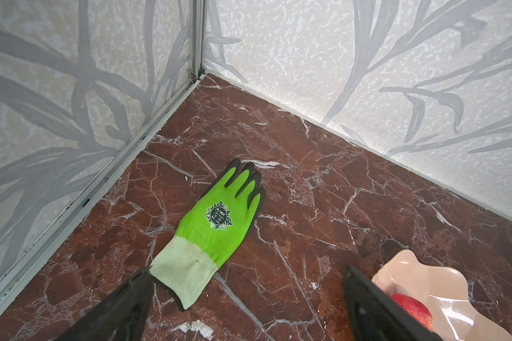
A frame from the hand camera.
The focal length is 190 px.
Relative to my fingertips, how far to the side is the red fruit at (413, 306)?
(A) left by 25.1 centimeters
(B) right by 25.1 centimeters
(B) right by 25.1 centimeters
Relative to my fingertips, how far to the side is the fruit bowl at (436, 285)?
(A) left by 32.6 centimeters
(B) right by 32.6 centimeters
(B) right by 32.6 centimeters
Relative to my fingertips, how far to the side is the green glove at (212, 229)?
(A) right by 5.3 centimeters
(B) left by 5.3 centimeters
(B) left by 5.3 centimeters
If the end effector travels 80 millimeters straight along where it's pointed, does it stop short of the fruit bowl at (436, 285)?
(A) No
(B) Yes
(B) Yes
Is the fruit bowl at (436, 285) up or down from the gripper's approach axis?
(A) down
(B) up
(A) down
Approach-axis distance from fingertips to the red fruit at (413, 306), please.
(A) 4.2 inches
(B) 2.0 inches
(A) 4.2 inches
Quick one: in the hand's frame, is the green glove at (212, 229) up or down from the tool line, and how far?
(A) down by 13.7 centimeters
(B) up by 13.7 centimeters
(A) down by 13.7 centimeters
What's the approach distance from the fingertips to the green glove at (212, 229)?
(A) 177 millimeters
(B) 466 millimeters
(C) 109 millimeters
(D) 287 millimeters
(A) 177 millimeters
